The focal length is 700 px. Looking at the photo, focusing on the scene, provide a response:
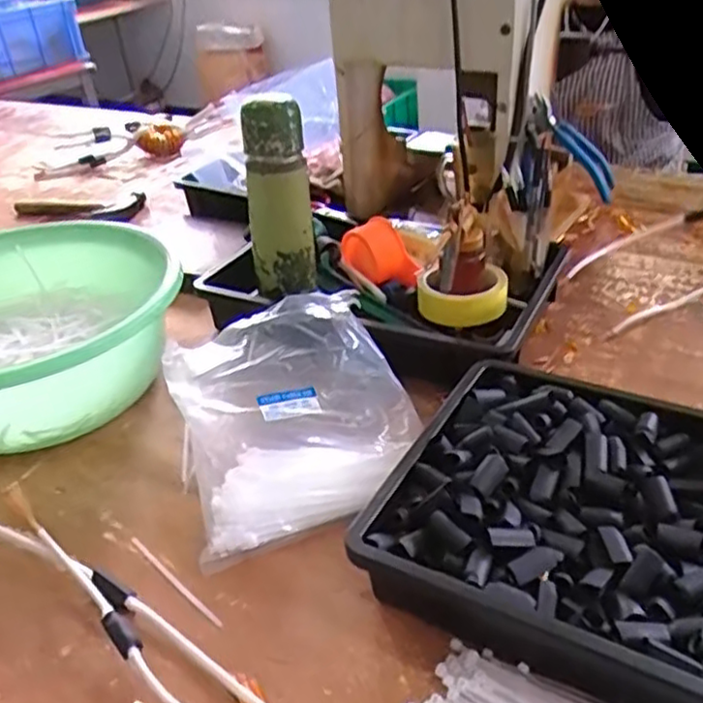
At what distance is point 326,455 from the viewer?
57.1 centimetres

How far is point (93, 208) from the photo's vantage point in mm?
1131

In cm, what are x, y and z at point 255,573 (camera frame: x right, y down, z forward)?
(-7.2, 16.5, 51.9)

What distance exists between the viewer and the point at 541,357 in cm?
71.8

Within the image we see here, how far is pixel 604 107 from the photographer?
1223 millimetres

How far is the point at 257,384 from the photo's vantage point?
0.627 meters

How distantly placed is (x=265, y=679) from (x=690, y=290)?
25.18 inches

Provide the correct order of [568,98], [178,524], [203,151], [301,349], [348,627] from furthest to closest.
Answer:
[203,151] > [568,98] > [301,349] > [178,524] > [348,627]

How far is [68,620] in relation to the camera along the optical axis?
0.483 m

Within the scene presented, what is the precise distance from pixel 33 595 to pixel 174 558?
0.332ft

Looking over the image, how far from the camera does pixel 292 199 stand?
0.717 m

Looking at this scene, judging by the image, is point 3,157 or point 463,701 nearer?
point 463,701

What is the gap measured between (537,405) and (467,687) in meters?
0.224

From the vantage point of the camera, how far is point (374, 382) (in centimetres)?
64.5

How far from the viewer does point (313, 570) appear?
0.523m

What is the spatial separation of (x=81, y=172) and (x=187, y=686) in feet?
3.640

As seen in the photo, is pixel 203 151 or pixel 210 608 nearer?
pixel 210 608

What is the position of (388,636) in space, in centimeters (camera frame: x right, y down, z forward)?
(2.5, 19.3, 47.1)

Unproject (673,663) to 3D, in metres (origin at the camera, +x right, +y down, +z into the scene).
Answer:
(0.178, 0.173, 0.385)

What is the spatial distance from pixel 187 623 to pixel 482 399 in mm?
283

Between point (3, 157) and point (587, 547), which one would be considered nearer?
point (587, 547)

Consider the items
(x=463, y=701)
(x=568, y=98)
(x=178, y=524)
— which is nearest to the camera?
(x=463, y=701)

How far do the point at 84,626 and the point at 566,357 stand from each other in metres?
0.507
